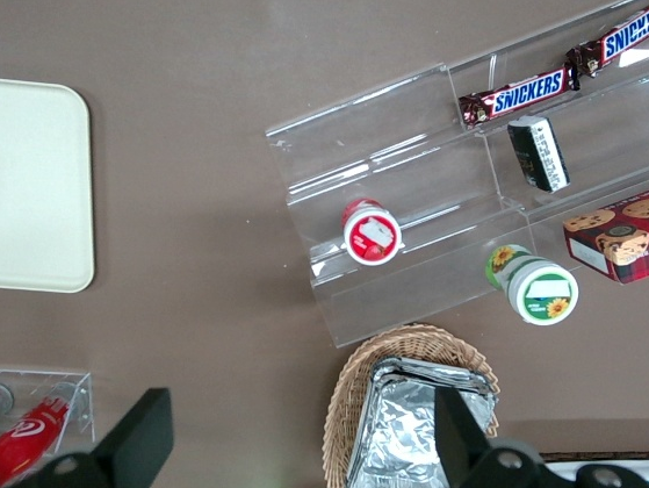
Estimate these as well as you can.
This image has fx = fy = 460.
Q1. Depth reading at point (344, 195)?
A1. It's about 57.7 cm away.

Q2. Farther one, point (502, 306) or point (160, 446)?
A2. I think point (502, 306).

Q3. Depth to point (502, 380), please.
A3. I'd estimate 65.2 cm.

Q4. Find out if point (346, 265) is farther than 90 cm from the camera
A4. no

Q5. From where this photo was taken, how far away is point (399, 194)?
A5. It's about 58.1 cm away.

Q6. What depth does the camera see point (331, 209) at?
A6. About 58.4 cm.

